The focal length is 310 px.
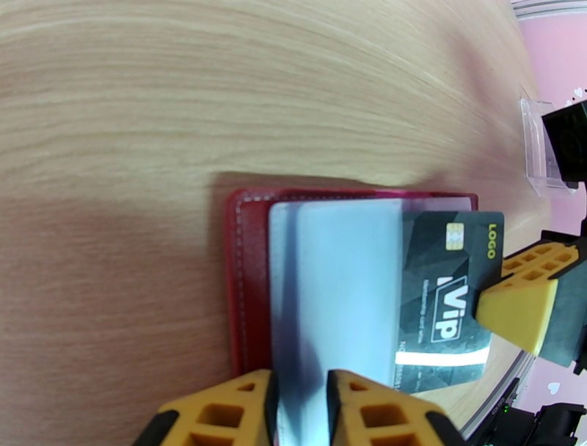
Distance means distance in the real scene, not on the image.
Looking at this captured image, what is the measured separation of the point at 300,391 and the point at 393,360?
5.0 centimetres

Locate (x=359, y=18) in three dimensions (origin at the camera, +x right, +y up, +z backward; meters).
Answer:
(0.028, 0.095, -0.112)

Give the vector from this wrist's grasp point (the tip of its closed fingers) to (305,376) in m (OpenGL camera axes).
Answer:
(0.000, 0.000, -0.002)

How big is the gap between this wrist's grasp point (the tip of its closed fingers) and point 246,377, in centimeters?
2.0

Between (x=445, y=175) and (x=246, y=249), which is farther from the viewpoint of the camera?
(x=445, y=175)

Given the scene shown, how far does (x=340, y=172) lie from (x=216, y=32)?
6.5 cm

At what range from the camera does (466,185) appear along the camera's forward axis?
16.8 cm

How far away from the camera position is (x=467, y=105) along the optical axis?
17.1cm

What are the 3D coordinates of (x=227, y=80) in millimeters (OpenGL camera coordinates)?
(-21, 44, -82)

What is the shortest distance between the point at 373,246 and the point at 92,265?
8.9 centimetres

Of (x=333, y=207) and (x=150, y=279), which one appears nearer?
(x=150, y=279)

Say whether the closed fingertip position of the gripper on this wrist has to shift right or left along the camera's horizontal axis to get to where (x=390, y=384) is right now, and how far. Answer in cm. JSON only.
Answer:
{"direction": "right", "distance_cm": 4.0}

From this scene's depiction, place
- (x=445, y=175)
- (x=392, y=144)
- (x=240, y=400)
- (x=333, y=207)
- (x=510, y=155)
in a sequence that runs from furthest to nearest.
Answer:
1. (x=510, y=155)
2. (x=445, y=175)
3. (x=392, y=144)
4. (x=333, y=207)
5. (x=240, y=400)

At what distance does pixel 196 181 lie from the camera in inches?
3.16

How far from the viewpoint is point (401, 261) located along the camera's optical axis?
0.12 metres

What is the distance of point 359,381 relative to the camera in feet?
0.26

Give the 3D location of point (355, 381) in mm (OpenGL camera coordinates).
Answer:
(17, -44, -80)

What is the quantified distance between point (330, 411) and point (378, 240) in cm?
6.1

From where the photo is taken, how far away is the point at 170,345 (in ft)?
0.25

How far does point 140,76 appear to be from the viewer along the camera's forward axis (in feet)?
0.22

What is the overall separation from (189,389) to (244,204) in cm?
5.9

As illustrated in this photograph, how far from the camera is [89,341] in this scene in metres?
0.06

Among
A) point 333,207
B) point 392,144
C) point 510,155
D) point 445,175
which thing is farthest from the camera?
point 510,155

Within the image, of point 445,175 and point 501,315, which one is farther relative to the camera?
point 445,175

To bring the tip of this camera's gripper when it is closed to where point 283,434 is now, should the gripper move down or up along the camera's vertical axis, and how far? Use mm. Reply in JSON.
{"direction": "down", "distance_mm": 25}

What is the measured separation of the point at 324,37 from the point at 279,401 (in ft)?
0.43

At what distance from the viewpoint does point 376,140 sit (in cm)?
11.9
